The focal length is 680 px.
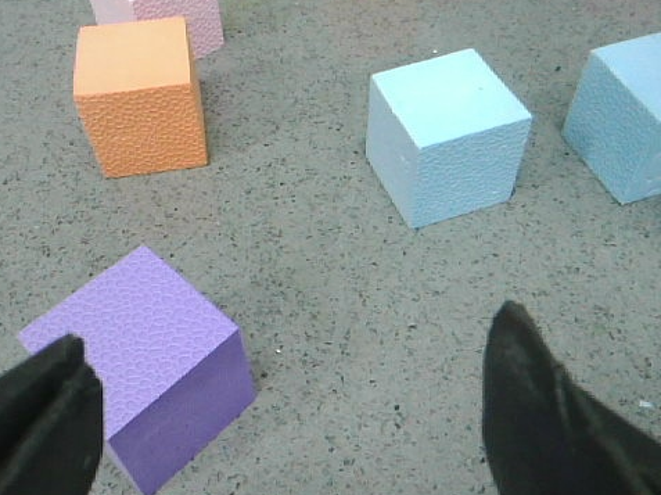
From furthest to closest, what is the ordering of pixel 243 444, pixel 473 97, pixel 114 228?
pixel 114 228
pixel 473 97
pixel 243 444

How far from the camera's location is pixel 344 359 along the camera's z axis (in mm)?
310

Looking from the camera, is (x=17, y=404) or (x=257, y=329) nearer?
(x=17, y=404)

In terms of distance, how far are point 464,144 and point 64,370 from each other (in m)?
0.26

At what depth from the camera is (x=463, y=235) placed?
355 mm

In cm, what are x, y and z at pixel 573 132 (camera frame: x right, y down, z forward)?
(13.6, -6.5, 38.8)

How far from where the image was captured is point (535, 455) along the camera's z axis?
95 millimetres

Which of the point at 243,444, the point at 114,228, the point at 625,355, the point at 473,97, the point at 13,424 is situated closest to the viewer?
the point at 13,424

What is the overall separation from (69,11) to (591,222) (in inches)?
15.18

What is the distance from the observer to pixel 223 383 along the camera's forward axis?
26.7 centimetres

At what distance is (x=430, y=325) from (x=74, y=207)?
20.3 cm

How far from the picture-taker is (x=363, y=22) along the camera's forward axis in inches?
18.70

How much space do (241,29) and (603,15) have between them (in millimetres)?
249

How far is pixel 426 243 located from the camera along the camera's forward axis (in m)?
0.35

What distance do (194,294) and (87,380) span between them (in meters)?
0.17

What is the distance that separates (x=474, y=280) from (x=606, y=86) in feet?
0.39

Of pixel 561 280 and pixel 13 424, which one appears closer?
pixel 13 424

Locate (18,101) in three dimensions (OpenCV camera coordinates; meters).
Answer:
(-0.199, -0.093, 0.429)

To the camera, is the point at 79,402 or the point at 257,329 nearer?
the point at 79,402

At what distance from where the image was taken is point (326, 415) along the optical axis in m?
0.29

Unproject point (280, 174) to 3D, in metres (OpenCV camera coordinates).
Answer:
(-0.028, -0.042, 0.384)

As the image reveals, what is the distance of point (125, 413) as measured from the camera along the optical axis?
0.23m

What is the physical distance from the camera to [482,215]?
0.36 m
